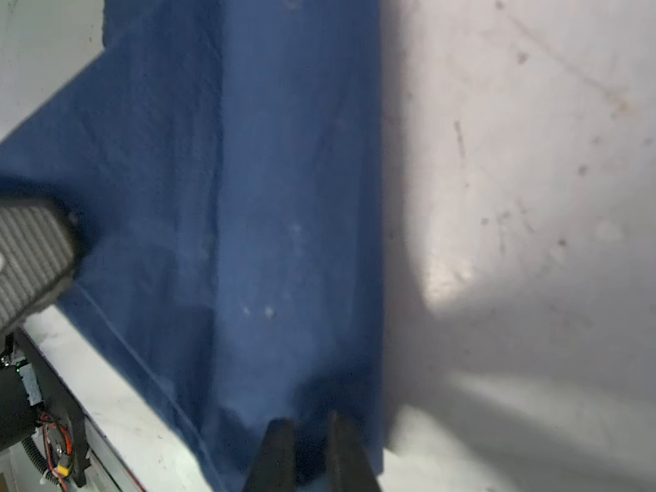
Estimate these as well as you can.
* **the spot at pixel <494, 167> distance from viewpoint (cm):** 7.9
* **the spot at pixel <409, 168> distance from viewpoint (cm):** 9.0
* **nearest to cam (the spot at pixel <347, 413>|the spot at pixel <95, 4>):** spot at pixel <347, 413>
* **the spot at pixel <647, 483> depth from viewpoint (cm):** 8.0
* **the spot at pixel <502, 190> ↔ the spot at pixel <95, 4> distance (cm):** 17.7
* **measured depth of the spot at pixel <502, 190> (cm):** 8.0
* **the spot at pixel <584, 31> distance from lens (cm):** 6.5
